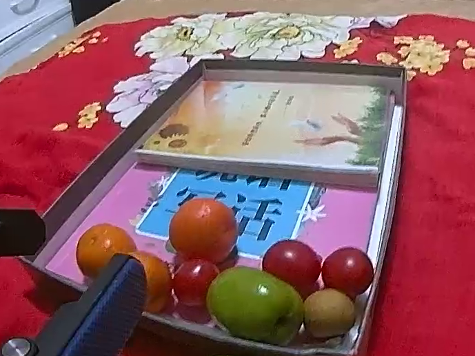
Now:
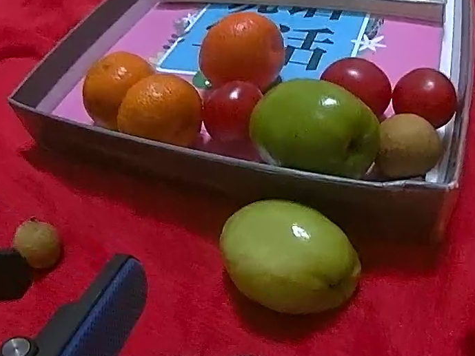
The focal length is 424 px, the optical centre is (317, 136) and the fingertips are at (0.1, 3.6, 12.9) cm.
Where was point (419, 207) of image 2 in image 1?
out of view
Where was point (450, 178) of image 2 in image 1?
[353, 345]
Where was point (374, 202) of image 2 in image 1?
out of view
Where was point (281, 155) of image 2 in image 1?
[228, 325]
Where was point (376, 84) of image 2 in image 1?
[307, 264]
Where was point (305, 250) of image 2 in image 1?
out of view
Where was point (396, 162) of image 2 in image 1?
[319, 327]
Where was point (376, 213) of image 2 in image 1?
out of view
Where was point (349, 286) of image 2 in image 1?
out of view
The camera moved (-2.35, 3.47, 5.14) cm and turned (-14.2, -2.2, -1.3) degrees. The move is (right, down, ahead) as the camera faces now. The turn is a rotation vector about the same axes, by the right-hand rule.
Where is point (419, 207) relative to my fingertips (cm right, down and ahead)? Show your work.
Match in image 1: out of view, so can't triangulate
Depth by eye ≈ 13.9 cm
Right of the camera = (x − centre x) × depth / focal length = (419 − 317) × 13.9 / 424 = 3.3 cm
Down from the camera = (y − centre y) × depth / focal length = (207 − 136) × 13.9 / 424 = 2.3 cm
Offset = (right, down, depth) − fingertips = (3.3, 2.3, 13.9) − (0.1, 3.6, 12.9) = (3.2, -1.3, 1.0) cm
Would the fingertips close on that exact spot? maybe
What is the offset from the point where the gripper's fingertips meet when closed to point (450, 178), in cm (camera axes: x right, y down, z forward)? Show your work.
Match in image 1: (353, 345)
Lens distortion: noticeable, but triangulation still works here
With the camera's turn undone = (353, 345) rotated by (14.2, 2.2, 1.3) degrees = (363, 228)
Disparity in x = 363 − 450 = -87 px
Pixels from centre = 363 − 317 = 46 px
Depth = (focal length × move right − pixels from centre × move ahead) / disparity = (424 × (-2.35) − 46 × 5.14) / (-87) = (-996.4 − 236.44) / (-87) = -1232.84 / (-87) = 14.2 cm
Right of the camera ≈ 4.6 cm
Down from the camera ≈ 1.5 cm
Offset = (right, down, depth) − fingertips = (4.6, 1.5, 14.2) − (0.1, 3.6, 12.9) = (4.5, -2.1, 1.3) cm
Would the fingertips close on that exact spot? no
